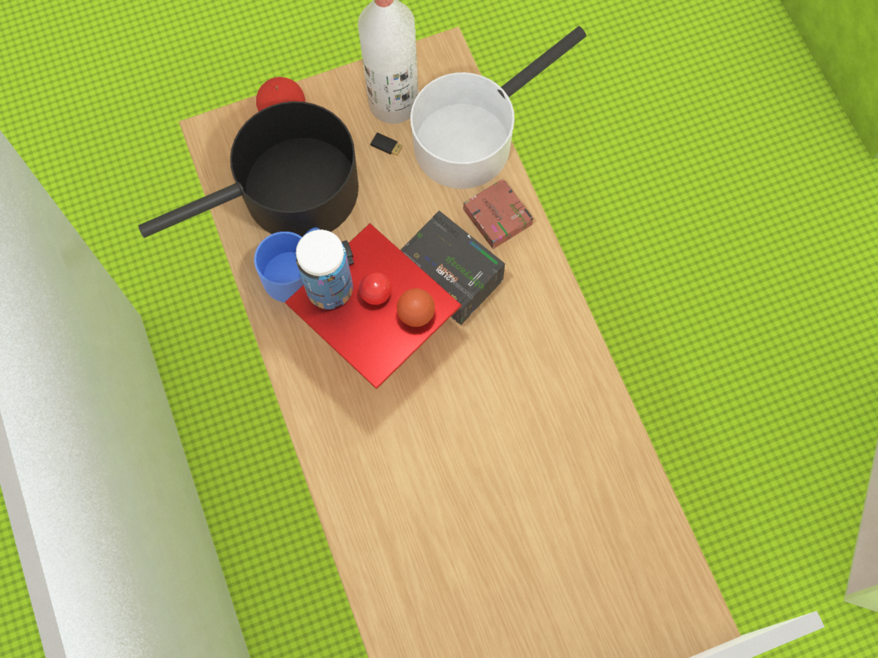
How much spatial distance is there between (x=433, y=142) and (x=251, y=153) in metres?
0.309

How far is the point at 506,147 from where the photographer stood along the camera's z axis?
6.128ft

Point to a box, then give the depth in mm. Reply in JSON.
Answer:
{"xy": [456, 263], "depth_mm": 1797}

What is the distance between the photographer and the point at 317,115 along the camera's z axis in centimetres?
187.6

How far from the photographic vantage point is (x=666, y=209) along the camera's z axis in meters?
2.724

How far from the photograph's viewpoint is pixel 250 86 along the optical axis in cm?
285.0

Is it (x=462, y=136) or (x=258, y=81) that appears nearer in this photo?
(x=462, y=136)

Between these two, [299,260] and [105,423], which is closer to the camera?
[299,260]

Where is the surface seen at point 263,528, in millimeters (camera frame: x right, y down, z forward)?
(-384, 437, 2481)

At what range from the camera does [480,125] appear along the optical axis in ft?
6.423

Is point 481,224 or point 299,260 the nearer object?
point 299,260

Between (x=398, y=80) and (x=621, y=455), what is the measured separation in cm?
69.6

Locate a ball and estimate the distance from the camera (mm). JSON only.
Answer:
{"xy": [415, 307], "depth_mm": 1658}

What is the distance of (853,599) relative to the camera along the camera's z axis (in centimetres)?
237.5

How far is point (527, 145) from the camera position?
278.6 cm

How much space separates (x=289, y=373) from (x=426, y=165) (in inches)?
16.29

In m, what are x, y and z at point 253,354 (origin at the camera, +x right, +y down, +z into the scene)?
(-0.426, 0.058, 2.615)

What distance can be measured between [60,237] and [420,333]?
725mm

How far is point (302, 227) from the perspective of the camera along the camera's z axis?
6.041ft
